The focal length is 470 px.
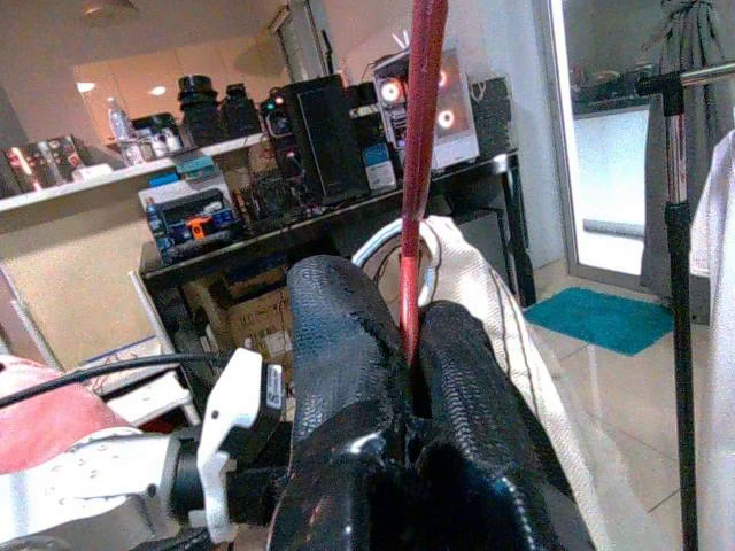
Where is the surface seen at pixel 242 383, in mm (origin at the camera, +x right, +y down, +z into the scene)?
(-58, 52, 223)

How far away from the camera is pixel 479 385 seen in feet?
0.212

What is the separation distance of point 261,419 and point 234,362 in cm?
3.4

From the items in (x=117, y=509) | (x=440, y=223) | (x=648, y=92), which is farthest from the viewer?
(x=648, y=92)

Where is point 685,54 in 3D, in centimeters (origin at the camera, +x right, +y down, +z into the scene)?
(82.7, -56.9, 121.0)

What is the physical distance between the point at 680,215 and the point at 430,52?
25.99 inches

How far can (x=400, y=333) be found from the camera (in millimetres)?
80

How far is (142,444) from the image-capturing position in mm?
246

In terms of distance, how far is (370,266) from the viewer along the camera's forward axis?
0.116m

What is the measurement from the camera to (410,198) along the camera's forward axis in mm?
80

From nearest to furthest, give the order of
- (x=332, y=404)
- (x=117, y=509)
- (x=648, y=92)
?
1. (x=332, y=404)
2. (x=117, y=509)
3. (x=648, y=92)

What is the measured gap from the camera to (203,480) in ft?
0.740

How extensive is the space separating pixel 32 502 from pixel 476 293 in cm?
23.9

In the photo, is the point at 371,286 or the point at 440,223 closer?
the point at 371,286

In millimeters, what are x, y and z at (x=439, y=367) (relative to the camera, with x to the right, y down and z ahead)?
(11, 14, 69)

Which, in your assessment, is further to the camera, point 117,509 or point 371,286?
point 117,509

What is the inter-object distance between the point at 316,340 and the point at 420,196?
3.0cm

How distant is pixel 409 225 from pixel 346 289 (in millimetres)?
17

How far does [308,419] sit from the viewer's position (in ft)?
0.200

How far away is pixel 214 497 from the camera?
0.744 ft

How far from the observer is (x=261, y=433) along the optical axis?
22.0cm

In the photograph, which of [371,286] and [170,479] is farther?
[170,479]

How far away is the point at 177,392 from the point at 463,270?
46.33 inches
